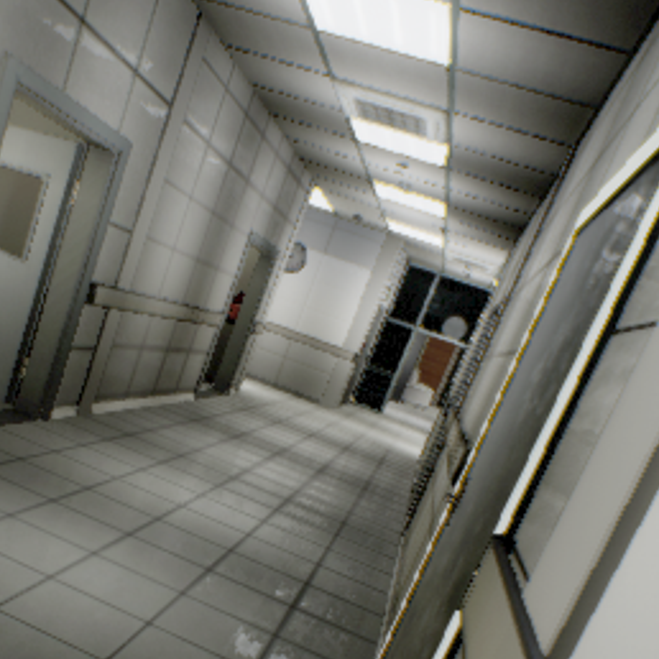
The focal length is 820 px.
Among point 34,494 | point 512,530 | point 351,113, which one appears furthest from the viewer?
point 351,113

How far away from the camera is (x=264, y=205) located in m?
10.7

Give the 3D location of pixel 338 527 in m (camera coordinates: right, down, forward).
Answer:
(0.07, 1.59, 6.51)

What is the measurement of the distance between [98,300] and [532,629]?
5834mm

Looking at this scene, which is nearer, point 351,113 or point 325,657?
point 325,657

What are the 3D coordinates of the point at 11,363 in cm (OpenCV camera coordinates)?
(-250, 25, 621)

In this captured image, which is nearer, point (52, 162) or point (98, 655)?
point (98, 655)

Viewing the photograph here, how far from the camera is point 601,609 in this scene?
1032 mm

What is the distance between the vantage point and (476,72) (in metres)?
6.23

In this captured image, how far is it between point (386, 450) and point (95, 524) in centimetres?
882

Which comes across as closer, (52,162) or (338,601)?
(338,601)

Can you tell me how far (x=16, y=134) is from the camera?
6.63 metres

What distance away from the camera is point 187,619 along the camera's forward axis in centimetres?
352

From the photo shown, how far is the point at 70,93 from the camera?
17.4 ft

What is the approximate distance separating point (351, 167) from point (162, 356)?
3.65 meters

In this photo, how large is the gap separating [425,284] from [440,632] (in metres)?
17.1

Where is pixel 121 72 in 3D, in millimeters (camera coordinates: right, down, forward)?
(-1455, -1694, 5915)

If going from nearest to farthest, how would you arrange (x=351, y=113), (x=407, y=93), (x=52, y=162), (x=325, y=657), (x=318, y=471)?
(x=325, y=657), (x=52, y=162), (x=407, y=93), (x=351, y=113), (x=318, y=471)

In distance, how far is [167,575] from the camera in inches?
156

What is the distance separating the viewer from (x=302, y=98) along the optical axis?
27.6 ft

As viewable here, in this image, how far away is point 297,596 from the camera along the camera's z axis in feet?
14.6

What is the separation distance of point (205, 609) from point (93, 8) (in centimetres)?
370

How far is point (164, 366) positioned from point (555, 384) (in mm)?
7104
